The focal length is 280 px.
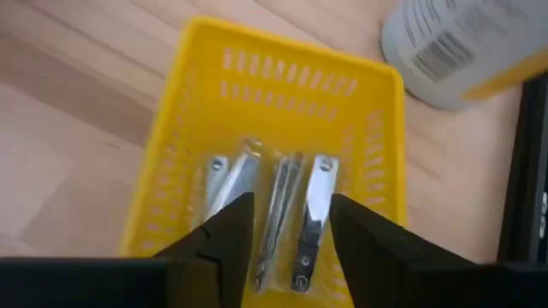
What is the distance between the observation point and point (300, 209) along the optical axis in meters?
0.162

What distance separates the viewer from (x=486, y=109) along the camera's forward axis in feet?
0.752

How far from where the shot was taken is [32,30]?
6.75 inches

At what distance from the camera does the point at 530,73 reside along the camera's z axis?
0.174 m

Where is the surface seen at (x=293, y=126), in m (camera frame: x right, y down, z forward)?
(0.014, -0.019, 0.181)

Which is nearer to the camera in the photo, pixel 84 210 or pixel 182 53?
pixel 182 53

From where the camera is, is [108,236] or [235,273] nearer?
[235,273]

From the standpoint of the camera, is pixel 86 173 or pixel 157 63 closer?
pixel 86 173

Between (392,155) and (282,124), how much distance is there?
0.072m

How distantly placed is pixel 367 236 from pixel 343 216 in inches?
0.64

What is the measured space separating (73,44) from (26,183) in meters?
0.090

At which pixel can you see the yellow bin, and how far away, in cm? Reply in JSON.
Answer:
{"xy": [184, 128], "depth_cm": 13.9}

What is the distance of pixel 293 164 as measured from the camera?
16.3 centimetres

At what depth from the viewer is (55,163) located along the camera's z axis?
0.152 metres

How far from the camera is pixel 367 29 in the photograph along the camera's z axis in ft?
0.748

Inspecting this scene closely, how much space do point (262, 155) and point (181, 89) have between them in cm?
6.7

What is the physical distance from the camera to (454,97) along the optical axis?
0.682 ft

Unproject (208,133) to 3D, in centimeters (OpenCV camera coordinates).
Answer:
(-3.8, -1.4, 16.8)
